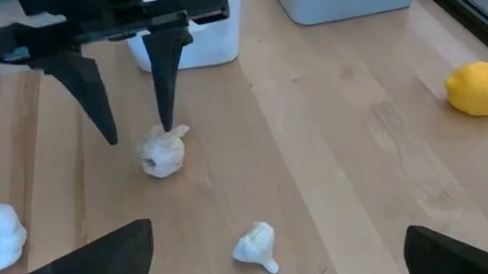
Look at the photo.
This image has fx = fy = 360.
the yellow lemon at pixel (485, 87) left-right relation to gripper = right
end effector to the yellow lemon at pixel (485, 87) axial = 0.252 meters
